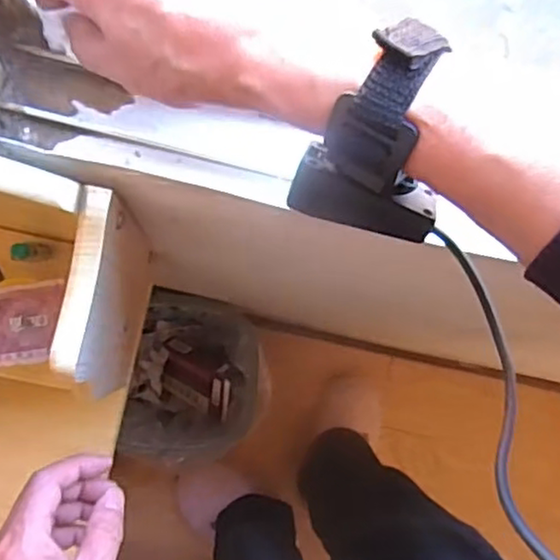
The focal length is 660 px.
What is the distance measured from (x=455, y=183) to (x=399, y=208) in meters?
0.054

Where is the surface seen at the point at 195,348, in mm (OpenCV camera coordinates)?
(-140, 116, 1106)

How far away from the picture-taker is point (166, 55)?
0.286m

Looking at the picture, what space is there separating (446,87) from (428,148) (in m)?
0.149

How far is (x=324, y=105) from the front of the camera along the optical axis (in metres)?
0.269

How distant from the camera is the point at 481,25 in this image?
404 mm

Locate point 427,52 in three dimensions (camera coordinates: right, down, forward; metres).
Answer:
(0.058, -0.089, 0.261)

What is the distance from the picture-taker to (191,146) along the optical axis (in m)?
0.365

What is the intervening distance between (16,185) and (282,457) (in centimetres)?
97.0

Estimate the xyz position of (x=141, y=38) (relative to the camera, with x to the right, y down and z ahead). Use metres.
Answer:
(-0.059, -0.103, 0.287)

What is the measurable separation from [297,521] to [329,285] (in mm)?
426

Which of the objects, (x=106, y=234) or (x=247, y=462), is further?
(x=247, y=462)

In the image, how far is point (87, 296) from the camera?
36.1 cm

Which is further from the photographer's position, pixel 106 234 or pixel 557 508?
pixel 557 508

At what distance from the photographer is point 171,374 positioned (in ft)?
3.719

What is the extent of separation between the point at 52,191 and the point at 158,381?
83.6 centimetres

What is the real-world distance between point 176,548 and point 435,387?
0.566 meters

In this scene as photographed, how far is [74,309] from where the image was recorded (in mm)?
359

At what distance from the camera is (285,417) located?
1.232 meters

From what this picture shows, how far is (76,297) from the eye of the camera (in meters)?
0.360
